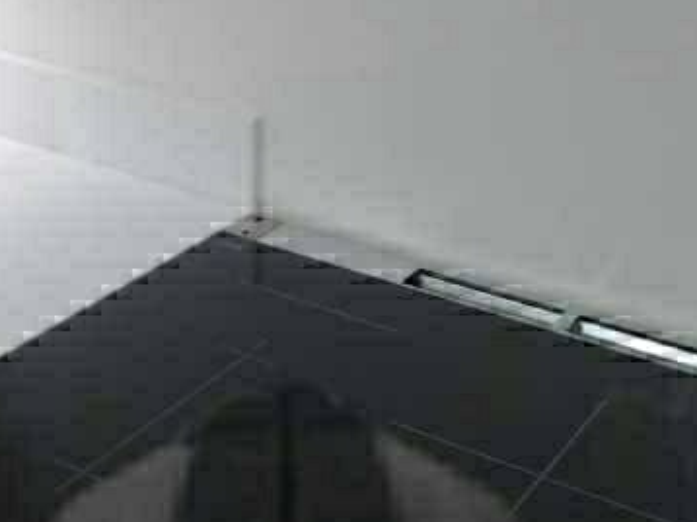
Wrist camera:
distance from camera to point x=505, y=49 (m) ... 1.102
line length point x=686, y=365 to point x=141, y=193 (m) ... 0.593
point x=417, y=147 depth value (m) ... 1.184
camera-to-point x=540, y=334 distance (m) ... 1.097
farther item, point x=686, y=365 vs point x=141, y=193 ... point x=141, y=193
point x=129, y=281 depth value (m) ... 1.165
